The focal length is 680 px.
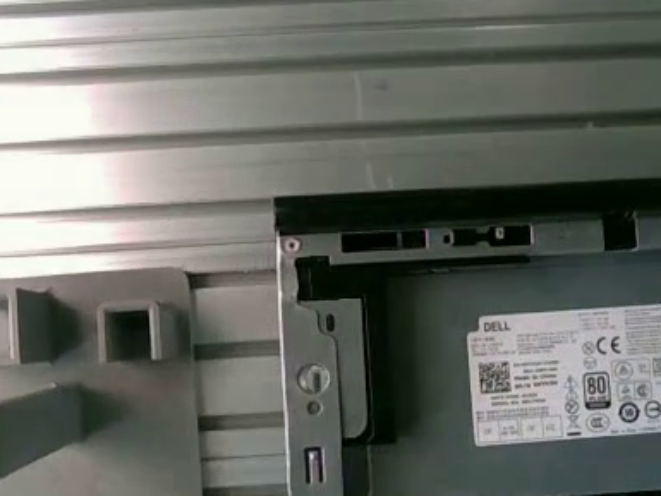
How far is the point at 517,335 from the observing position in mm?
225

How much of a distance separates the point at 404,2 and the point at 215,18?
4.27 inches

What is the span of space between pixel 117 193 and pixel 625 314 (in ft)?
0.896

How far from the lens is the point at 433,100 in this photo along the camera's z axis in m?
0.398

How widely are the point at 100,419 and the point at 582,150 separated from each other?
31.0 cm

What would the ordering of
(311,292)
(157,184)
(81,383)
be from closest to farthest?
(311,292)
(81,383)
(157,184)

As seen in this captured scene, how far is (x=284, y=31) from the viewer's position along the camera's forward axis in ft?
1.308

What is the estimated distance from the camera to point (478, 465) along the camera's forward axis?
0.719 ft

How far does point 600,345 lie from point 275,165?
218 mm

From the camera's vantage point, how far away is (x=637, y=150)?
399 millimetres

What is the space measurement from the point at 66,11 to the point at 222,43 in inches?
3.59

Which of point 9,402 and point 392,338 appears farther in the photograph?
point 9,402

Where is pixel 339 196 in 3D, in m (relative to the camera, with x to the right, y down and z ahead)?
(0.003, -0.016, 0.215)

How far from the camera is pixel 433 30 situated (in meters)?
0.403

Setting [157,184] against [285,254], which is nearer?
[285,254]

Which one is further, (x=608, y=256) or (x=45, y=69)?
(x=45, y=69)

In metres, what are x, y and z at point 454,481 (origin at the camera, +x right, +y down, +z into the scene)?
(0.040, 0.077, 0.218)

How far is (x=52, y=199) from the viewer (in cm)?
38.1

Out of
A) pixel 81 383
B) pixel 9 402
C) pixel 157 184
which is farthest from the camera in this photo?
pixel 157 184

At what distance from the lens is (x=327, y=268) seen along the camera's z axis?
0.703ft

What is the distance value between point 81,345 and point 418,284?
22.0cm

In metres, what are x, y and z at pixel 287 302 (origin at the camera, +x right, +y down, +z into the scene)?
(-0.013, 0.017, 0.209)

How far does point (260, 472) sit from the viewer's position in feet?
1.208
